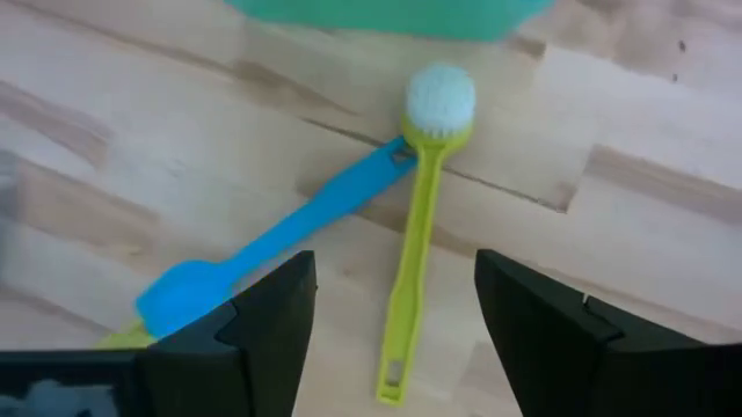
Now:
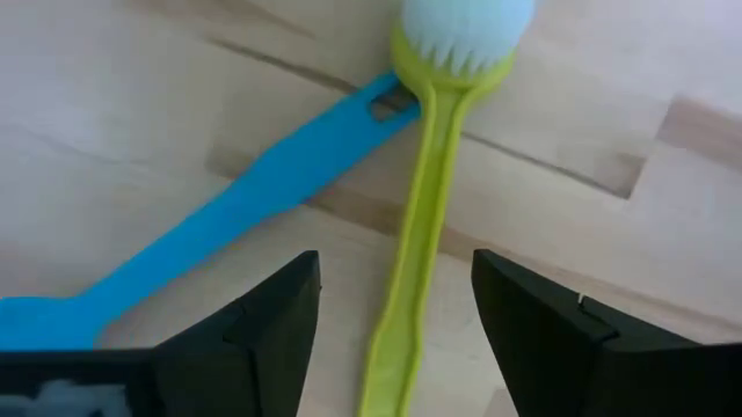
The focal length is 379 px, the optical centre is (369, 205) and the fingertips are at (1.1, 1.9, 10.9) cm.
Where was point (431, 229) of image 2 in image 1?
[426, 228]
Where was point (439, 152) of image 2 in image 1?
[427, 185]
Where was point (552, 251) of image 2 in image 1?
[517, 247]
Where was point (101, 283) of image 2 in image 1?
[234, 253]
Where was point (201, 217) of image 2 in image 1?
[290, 219]
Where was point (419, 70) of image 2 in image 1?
[414, 135]
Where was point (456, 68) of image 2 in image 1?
[436, 135]
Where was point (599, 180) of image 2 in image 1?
[544, 200]
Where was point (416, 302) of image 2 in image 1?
[417, 274]
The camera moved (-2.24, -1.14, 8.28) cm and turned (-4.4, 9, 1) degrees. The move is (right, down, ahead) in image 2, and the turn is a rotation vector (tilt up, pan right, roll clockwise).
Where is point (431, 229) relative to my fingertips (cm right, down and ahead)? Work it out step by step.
Match in image 1: (426, 228)
Lens distortion: small
Corrected for the turn = (426, 228) rotated by (4.4, -9, -1) degrees = (366, 198)
Parallax in x = 366 − 431 = -65 px
Pixels from centre = 366 − 369 = -3 px
Depth = (focal length × move right − pixels from centre × move ahead) ÷ parallax = (379 × (-2.24) − (-3) × 8.28) ÷ (-65) = (-848.96 − (-24.84)) ÷ (-65) = -824.12 ÷ (-65) = 12.7 cm
Right of the camera = (x − centre x) × depth ÷ focal length = (431 − 369) × 12.7 ÷ 379 = 2.1 cm
Down from the camera = (y − centre y) × depth ÷ focal length = (229 − 205) × 12.7 ÷ 379 = 0.8 cm
From the fingertips = (right, down, depth) − fingertips = (2.1, 0.8, 12.7) − (1.1, 1.9, 10.9) = (1.0, -1.1, 1.8) cm
Between the fingers? no
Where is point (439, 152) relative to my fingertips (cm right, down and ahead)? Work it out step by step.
Match in image 1: (427, 185)
Lens distortion: small
Corrected for the turn = (427, 185) rotated by (4.4, -9, -1) degrees = (367, 155)
Parallax in x = 367 − 439 = -72 px
Pixels from centre = 367 − 369 = -2 px
Depth = (focal length × move right − pixels from centre × move ahead) ÷ parallax = (379 × (-2.24) − (-2) × 8.28) ÷ (-72) = (-848.96 − (-16.56)) ÷ (-72) = -832.4 ÷ (-72) = 11.6 cm
Right of the camera = (x − centre x) × depth ÷ focal length = (439 − 369) × 11.6 ÷ 379 = 2.1 cm
Down from the camera = (y − centre y) × depth ÷ focal length = (152 − 205) × 11.6 ÷ 379 = -1.6 cm
From the fingertips = (right, down, depth) − fingertips = (2.1, -1.6, 11.6) − (1.1, 1.9, 10.9) = (1.0, -3.5, 0.7) cm
Between the fingers? no
